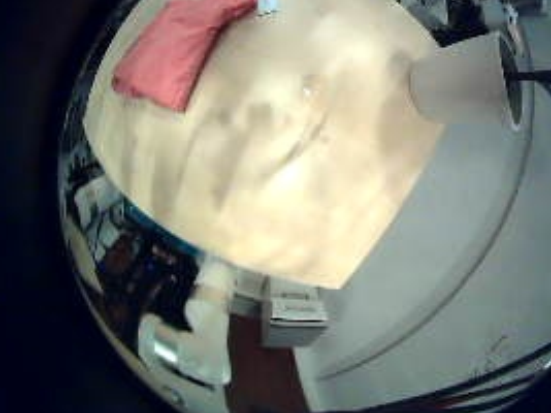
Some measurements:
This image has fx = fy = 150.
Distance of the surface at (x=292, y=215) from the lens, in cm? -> 32.9
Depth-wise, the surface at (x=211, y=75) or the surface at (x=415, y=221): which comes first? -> surface at (x=211, y=75)
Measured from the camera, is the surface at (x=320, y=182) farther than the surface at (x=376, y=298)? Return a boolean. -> False
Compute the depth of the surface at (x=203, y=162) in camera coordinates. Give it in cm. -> 29.4
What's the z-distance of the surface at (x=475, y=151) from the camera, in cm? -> 26.9
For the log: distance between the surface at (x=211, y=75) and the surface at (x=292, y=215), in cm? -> 31.1
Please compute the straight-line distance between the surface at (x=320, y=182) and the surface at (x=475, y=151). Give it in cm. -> 81.6
